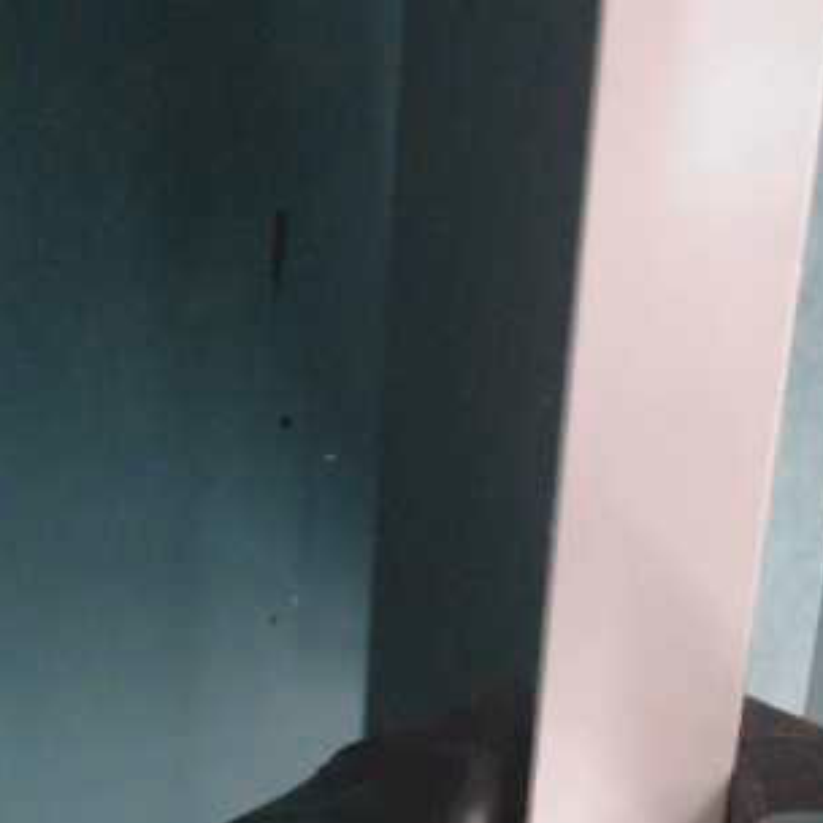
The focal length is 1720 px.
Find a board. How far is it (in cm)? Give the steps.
Location: (659, 599)
Endpoints: (547, 603), (755, 621)
Size in the image = √((755 - 547)² + (621 - 603)²) = 209 px
True size ≈ 1.5 cm
Depth = focal length × true size / size in the image = 1720 × 1.5 / 209 = 12.3 cm
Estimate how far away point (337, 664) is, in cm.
17.1
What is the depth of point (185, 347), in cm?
16.2
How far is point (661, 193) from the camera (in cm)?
11.2
